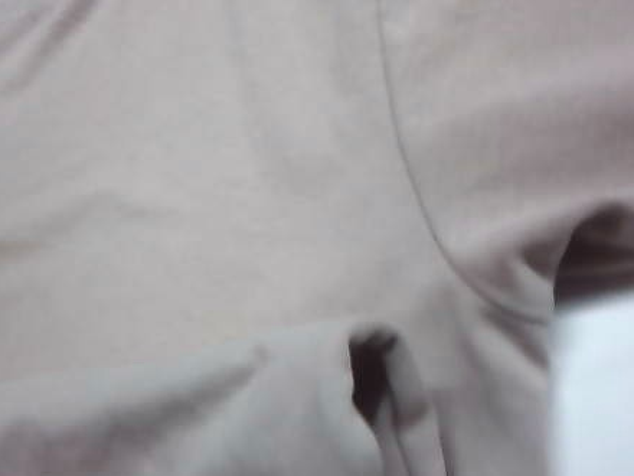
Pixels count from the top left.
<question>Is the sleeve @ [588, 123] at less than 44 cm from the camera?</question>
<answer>Yes</answer>
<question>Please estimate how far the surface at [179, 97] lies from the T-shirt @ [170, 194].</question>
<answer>4.6 cm</answer>
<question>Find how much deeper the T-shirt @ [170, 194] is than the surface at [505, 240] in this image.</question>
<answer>7.6 cm</answer>
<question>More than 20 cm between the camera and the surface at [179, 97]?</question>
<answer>Yes</answer>
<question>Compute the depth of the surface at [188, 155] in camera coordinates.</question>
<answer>25.9 cm</answer>
